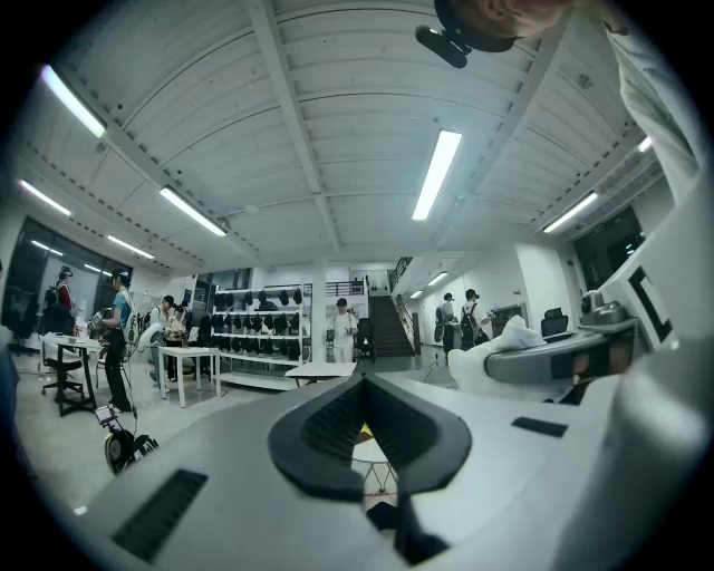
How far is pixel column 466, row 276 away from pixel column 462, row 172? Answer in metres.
That's roughly 2.876 metres.
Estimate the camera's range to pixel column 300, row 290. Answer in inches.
It's 105.7 inches away.
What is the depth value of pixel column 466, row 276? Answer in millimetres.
Around 3840 millimetres.
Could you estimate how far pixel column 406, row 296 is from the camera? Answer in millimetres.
Somewhere near 5486 millimetres.
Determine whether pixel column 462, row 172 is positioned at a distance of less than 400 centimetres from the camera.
yes
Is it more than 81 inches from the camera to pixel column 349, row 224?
yes
